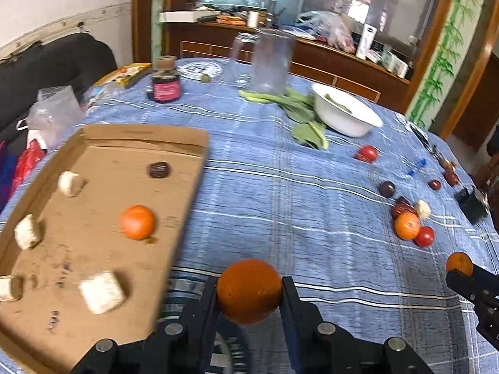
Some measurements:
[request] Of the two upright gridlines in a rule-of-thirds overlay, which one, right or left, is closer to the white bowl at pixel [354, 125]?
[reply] right
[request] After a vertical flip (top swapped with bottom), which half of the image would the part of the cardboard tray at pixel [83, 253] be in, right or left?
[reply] left
